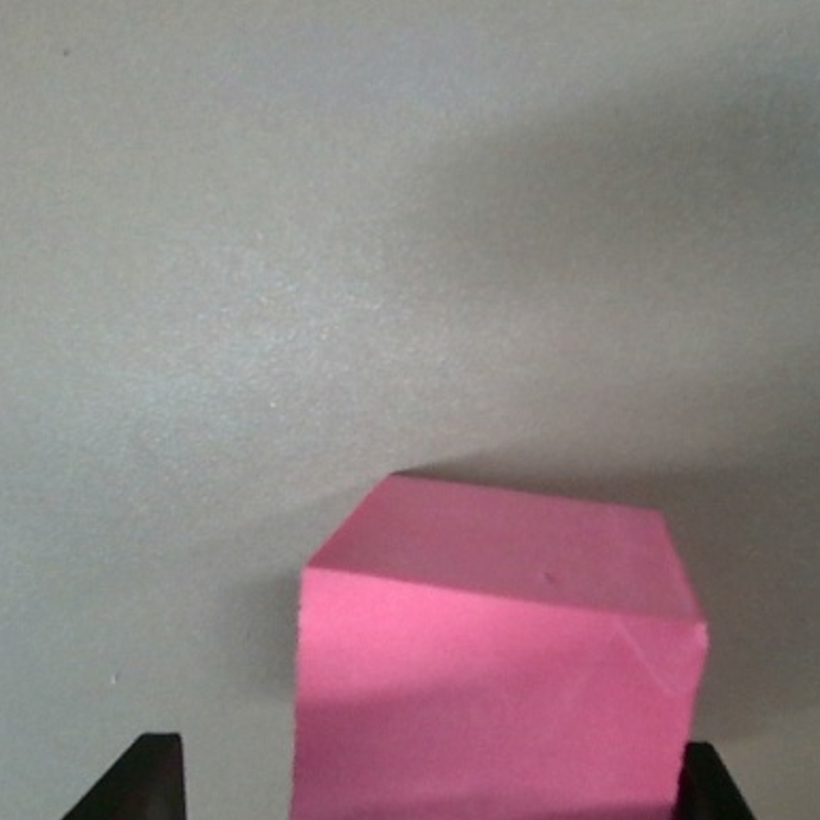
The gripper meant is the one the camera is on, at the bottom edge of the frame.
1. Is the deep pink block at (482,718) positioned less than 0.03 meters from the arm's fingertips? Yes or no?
no
